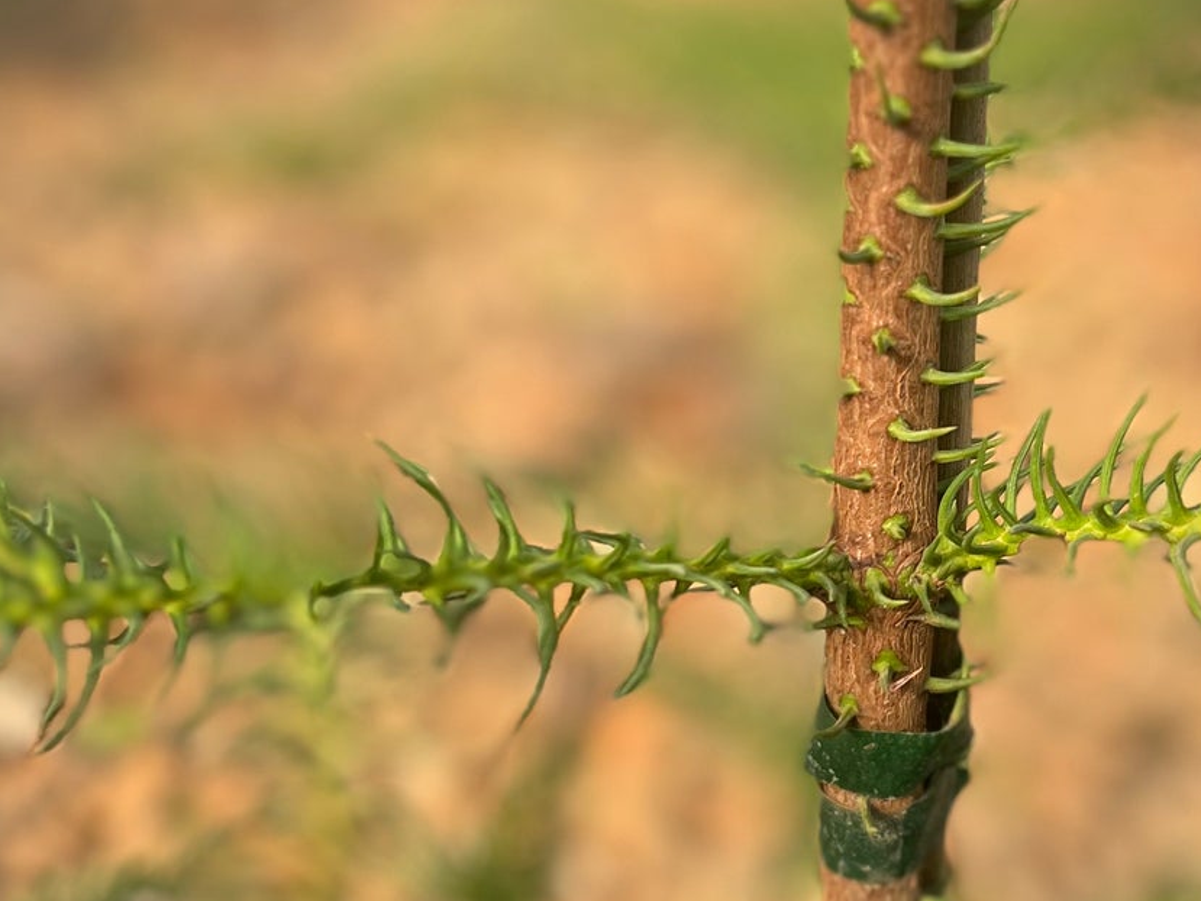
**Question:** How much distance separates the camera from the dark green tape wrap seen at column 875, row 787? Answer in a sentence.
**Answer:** From the lens, the dark green tape wrap seen at column 875, row 787 is about 15.1 in away.

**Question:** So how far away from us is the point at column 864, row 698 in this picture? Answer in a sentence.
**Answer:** In camera coordinates, the point at column 864, row 698 has a depth of 15.1 in.

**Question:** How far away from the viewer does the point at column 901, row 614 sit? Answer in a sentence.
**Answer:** The depth of the point at column 901, row 614 is 14.9 in.

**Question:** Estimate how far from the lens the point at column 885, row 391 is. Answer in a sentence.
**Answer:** Relative to the camera, the point at column 885, row 391 sits at a depth of 14.6 in.

